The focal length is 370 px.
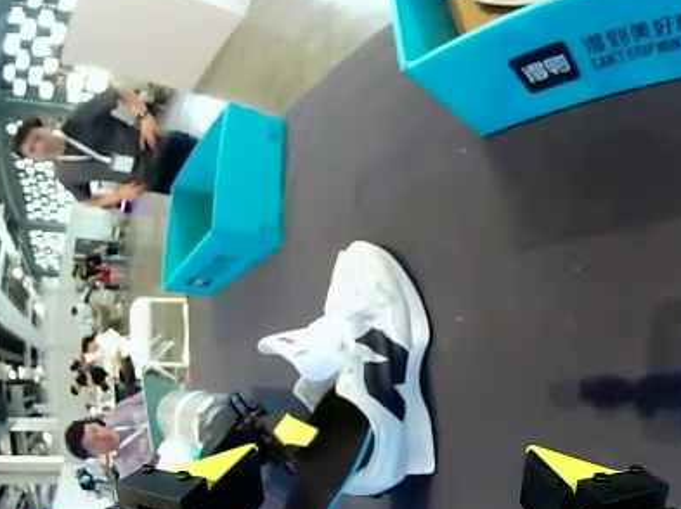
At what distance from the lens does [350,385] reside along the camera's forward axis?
32.7cm

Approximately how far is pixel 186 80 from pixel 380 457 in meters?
7.163

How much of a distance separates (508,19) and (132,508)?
338 millimetres

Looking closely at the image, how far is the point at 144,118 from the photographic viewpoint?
5.048ft

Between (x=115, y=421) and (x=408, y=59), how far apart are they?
2.101 meters

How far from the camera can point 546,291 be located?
29.5 cm

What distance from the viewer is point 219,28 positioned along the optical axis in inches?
195.65

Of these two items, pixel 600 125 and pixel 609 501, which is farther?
pixel 600 125

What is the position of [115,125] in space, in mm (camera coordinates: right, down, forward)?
(-1105, -672, 1459)

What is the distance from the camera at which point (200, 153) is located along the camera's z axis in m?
0.819

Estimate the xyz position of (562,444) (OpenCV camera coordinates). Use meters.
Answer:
(0.196, 0.164, 0.248)

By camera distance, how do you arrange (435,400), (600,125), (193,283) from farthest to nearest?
(193,283) > (435,400) > (600,125)

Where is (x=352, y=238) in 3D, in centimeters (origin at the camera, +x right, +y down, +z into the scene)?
(1.7, -2.3, 51.7)

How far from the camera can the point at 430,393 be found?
0.371m

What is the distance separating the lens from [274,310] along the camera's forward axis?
65.1cm

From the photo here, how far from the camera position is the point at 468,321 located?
353mm

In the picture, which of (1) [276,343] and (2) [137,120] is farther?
(2) [137,120]

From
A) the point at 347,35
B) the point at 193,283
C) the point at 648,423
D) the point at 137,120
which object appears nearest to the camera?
the point at 648,423

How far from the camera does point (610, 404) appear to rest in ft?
0.739

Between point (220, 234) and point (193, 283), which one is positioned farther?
point (193, 283)

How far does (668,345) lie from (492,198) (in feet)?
0.747

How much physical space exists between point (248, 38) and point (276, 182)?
4.597 metres

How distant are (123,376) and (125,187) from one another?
364.7cm
